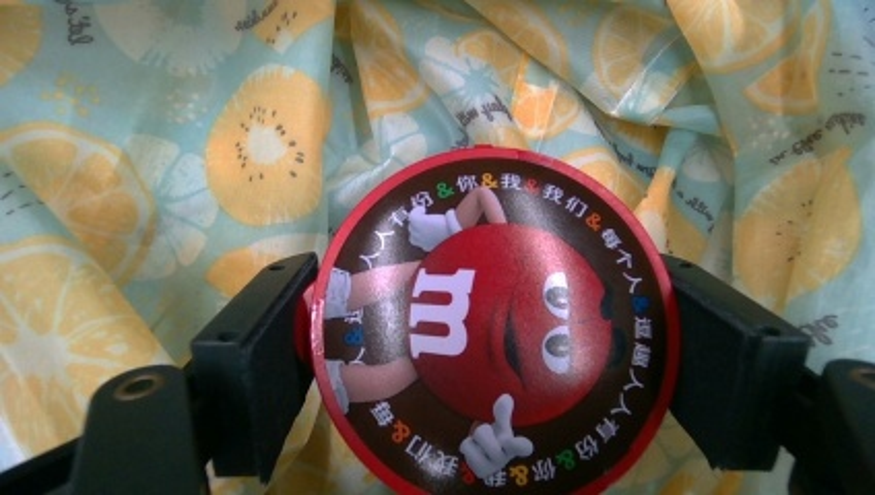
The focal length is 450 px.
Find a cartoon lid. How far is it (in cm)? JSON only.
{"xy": [496, 314], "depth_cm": 7.7}
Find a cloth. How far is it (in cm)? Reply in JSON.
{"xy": [207, 118], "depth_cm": 14.0}
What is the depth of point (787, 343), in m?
0.063
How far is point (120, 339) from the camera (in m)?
0.099
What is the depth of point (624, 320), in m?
0.077
